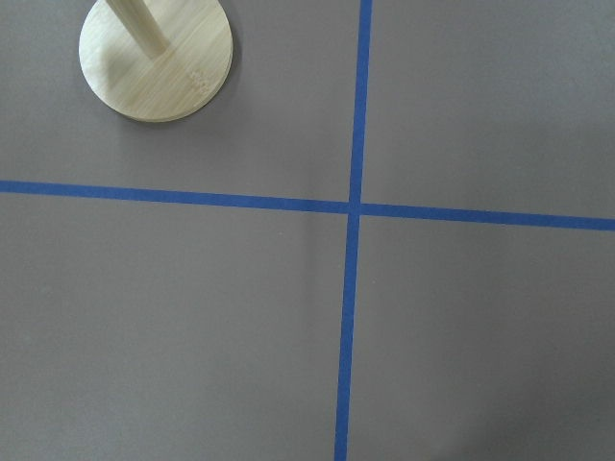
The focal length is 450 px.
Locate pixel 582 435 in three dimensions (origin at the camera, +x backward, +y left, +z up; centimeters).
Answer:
(-35.9, -22.2, -16.4)

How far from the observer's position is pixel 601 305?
36.6cm

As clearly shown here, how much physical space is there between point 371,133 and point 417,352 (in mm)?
186

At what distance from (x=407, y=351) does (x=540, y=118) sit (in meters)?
0.226

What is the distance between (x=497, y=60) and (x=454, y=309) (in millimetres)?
215

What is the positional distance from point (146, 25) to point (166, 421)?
12.12 inches

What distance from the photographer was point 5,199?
376 millimetres

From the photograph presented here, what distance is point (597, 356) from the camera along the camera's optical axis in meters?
0.363

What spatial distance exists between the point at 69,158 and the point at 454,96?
0.330 m

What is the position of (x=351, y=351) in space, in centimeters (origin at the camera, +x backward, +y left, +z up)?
(-36.5, -3.5, -9.7)

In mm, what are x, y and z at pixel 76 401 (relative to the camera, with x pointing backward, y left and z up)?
(-363, 189, -138)

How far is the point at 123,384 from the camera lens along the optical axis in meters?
0.364

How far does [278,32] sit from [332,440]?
1.127 feet

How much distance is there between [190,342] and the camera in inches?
14.41

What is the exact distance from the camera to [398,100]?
37.9cm

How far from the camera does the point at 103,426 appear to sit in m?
0.362

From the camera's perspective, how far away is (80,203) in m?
0.375

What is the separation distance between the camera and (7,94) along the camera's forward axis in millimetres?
382
